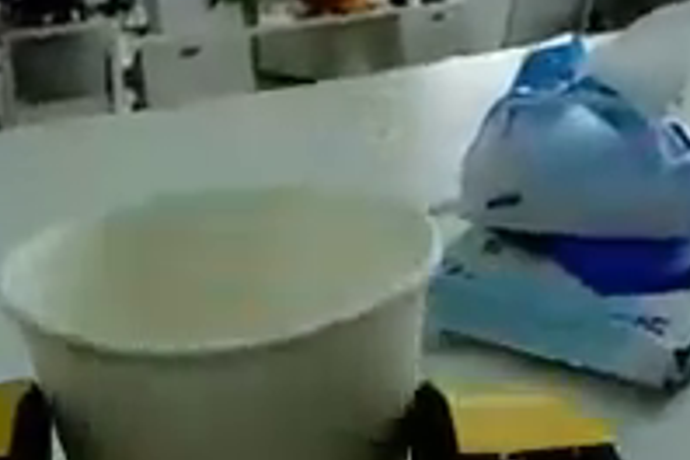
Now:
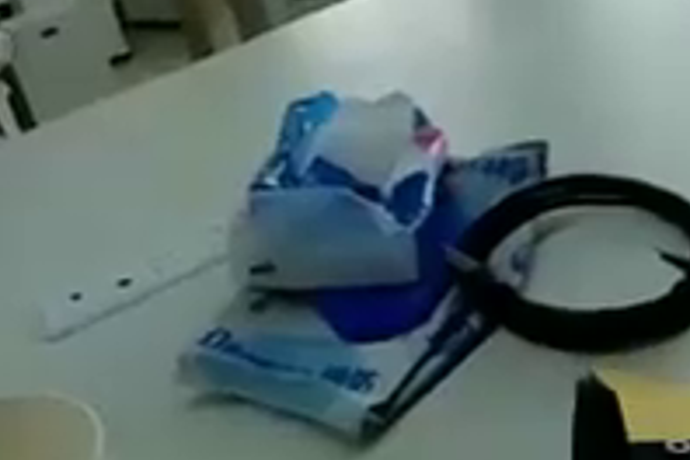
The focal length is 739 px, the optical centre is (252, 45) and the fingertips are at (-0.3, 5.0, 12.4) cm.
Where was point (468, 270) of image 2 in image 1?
out of view
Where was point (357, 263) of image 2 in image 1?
[622, 204]
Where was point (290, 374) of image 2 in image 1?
[560, 311]
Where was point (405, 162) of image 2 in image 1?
[671, 109]
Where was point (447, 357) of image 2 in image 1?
out of view
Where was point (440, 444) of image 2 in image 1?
out of view
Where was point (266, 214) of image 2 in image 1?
[521, 129]
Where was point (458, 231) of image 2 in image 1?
out of view
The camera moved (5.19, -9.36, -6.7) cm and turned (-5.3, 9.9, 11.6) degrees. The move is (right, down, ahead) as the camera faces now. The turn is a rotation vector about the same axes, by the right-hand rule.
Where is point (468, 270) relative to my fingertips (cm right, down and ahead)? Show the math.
Same point in image 1: out of view, so can't triangulate
Estimated depth ~ 32.2 cm
Right of the camera ~ 10.0 cm
Down from the camera ~ 10.4 cm
Offset = (right, down, depth) - fingertips = (10.0, 10.4, 32.2) - (-0.3, 5.0, 12.4) = (10.3, 5.4, 19.8) cm
If I closed now, would that point be between the fingertips? no
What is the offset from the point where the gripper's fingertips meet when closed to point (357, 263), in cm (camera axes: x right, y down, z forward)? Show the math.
Same point in image 1: (622, 204)
Lens distortion: noticeable, but triangulation still works here
Corrected for the turn = (622, 204) rotated by (5.3, -9.9, -11.6) degrees = (487, 67)
Disparity in y = 67 - 263 = -196 px
Pixels from centre = 67 - 45 = 22 px
Depth = (focal length * move down - pixels from centre * move ahead) / disparity = (739 * (-9.36) - 22 * (-6.7)) / (-196) = (-6917.04 - (-147.4)) / (-196) = -6769.64 / (-196) = 34.5 cm
Right of the camera ~ 5.1 cm
Down from the camera ~ 10.5 cm
Offset = (right, down, depth) - fingertips = (5.1, 10.5, 34.5) - (-0.3, 5.0, 12.4) = (5.4, 5.5, 22.1) cm
If I closed now, would that point be between the fingertips? no
